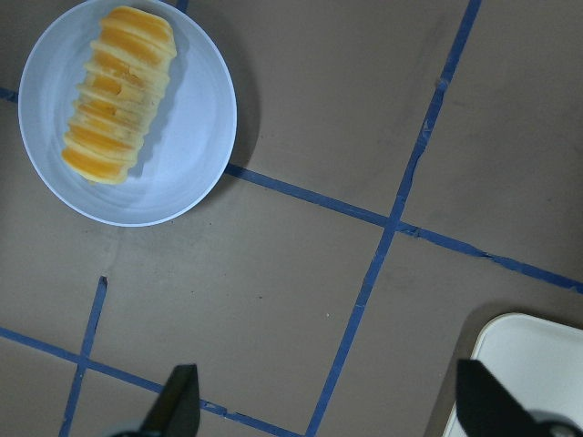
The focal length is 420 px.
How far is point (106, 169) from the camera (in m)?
0.364
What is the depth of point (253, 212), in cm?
39.8
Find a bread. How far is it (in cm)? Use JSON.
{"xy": [122, 90], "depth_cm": 34.8}
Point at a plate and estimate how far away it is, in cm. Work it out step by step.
Pixel: (185, 154)
Opposite edges: (18, 113), (235, 113)
Size in the image = 235 − 18 = 217 px
True size ≈ 19.5 cm
Distance from the camera = focal length × true size / size in the image = 420 × 19.5 / 217 = 37.7 cm
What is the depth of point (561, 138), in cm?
36.6
